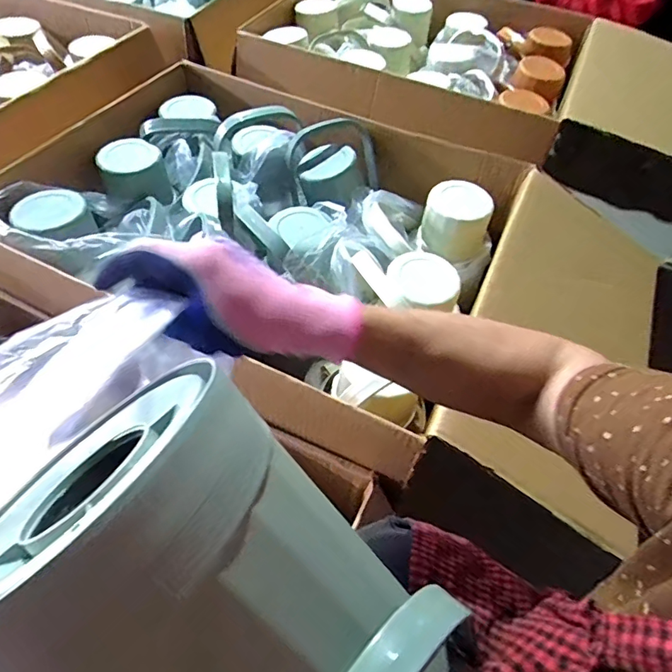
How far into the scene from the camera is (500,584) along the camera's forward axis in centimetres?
41.6

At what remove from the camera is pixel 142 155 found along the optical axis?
819 millimetres

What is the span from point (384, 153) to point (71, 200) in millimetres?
528

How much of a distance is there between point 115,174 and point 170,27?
54.3 centimetres

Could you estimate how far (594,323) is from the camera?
104.0cm

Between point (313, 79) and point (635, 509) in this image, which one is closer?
point (635, 509)

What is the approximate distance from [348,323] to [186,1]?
1.309 m

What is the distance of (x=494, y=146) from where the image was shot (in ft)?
3.267

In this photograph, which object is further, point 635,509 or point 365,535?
point 365,535

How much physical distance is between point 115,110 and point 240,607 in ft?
3.308

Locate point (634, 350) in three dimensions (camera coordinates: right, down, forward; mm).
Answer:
(650, 31, 1069)

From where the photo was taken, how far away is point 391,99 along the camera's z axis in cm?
101.0

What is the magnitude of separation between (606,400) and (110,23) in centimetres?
130.9

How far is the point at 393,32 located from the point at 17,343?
1242 millimetres

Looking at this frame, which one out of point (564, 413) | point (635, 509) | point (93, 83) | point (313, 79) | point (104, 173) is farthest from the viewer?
point (313, 79)

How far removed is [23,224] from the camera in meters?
0.702

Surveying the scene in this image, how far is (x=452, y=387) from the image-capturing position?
0.378 m

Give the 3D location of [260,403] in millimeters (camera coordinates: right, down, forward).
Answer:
(-91, 82, 591)

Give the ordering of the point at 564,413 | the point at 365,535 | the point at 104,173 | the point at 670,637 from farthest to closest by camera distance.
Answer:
the point at 104,173, the point at 365,535, the point at 564,413, the point at 670,637

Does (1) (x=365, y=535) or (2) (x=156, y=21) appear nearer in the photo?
(1) (x=365, y=535)

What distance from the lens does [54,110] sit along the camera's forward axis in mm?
905

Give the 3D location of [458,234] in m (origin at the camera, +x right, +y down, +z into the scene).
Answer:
(0.195, -0.161, 0.779)

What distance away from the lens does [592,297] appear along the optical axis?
961mm
